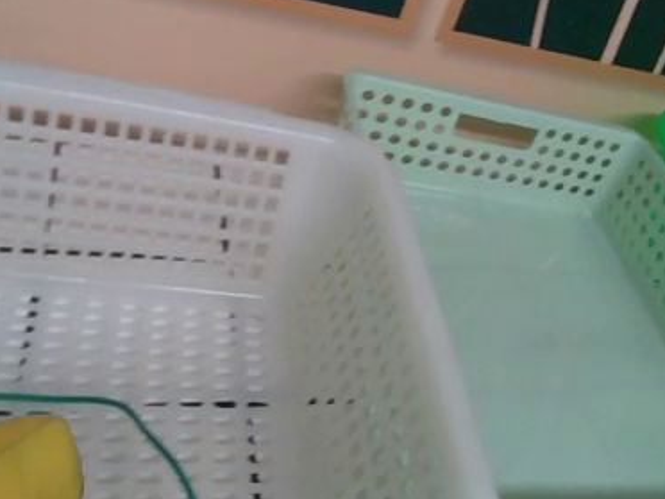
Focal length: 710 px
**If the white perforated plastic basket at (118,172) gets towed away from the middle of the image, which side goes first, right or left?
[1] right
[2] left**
2

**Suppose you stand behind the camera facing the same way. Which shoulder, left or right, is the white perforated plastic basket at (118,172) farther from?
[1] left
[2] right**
2

